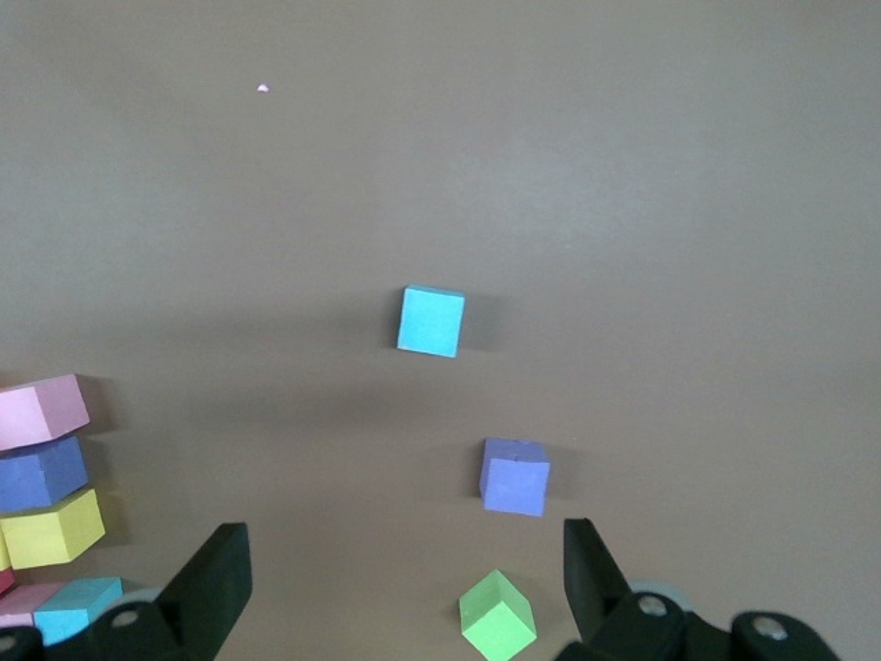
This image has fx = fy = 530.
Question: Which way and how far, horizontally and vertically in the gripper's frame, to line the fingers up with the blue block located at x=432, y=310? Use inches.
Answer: The gripper should go 0.1 inches to the right and 1.6 inches up.

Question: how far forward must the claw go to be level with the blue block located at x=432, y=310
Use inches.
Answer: 14.3 inches along the approach axis.

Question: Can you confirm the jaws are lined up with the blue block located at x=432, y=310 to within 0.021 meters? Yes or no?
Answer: no

